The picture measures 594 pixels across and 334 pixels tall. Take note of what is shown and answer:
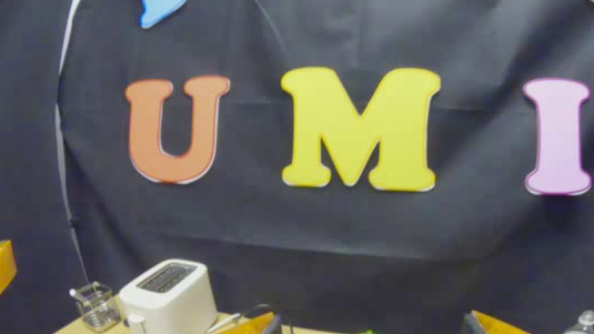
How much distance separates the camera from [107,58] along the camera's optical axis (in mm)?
872

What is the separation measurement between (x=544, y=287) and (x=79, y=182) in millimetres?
1321

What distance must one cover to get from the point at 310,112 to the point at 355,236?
34.5 cm

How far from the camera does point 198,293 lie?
73.0 centimetres

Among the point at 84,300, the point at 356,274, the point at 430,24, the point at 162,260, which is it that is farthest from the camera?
the point at 162,260

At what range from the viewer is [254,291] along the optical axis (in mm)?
882

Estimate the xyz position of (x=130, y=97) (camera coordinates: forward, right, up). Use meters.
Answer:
(0.860, -0.448, 0.209)

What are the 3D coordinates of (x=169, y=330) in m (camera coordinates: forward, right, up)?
(0.606, -0.268, -0.351)

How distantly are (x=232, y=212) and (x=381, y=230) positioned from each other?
36.2 centimetres

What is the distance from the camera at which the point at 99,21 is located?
855mm

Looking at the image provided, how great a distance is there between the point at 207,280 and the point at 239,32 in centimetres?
66.9

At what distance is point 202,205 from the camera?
874mm

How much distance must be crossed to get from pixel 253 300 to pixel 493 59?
0.904 meters

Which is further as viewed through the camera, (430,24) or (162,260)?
(162,260)

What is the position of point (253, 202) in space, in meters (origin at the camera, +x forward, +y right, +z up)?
(0.855, -0.106, -0.095)

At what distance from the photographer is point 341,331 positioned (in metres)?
0.845

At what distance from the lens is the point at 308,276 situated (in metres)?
0.847

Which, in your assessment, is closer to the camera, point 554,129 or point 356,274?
point 554,129

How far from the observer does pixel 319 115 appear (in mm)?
815

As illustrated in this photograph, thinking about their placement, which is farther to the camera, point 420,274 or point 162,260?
point 162,260

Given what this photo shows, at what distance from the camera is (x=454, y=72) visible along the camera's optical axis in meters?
0.722

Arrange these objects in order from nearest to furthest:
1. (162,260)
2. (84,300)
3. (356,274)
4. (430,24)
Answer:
(84,300) → (430,24) → (356,274) → (162,260)

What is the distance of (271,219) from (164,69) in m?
0.513
